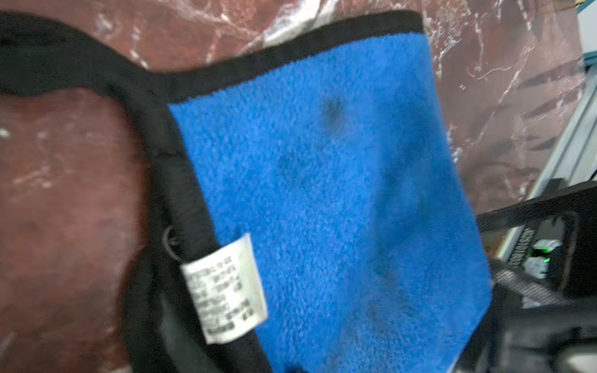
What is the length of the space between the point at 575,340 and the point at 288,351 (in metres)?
0.07

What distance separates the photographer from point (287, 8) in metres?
0.12

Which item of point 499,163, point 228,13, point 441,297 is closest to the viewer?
point 228,13

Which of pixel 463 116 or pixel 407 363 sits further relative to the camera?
pixel 463 116

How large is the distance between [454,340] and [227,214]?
11.5 cm

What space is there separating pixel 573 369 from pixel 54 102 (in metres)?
0.14

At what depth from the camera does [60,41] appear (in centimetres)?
6.9

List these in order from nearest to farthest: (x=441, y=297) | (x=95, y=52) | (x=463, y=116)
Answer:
(x=95, y=52) < (x=441, y=297) < (x=463, y=116)

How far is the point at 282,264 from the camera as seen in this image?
0.10 metres

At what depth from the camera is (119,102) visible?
0.260ft

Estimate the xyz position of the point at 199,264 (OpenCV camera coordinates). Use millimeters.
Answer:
(-25, 19, 74)

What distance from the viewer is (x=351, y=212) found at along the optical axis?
116mm

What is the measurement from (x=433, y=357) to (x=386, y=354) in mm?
26

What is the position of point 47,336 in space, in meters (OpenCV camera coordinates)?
(-0.062, 0.034, 0.066)

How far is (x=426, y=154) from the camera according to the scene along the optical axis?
147mm

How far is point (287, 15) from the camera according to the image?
116 mm

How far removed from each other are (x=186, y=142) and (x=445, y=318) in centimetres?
12.7

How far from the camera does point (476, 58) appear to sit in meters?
0.21

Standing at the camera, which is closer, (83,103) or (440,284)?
(83,103)

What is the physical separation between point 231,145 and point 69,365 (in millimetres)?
69

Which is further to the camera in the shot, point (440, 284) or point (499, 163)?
point (499, 163)

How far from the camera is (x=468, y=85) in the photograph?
202mm

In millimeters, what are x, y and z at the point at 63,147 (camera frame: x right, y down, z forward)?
(-58, -9, 71)
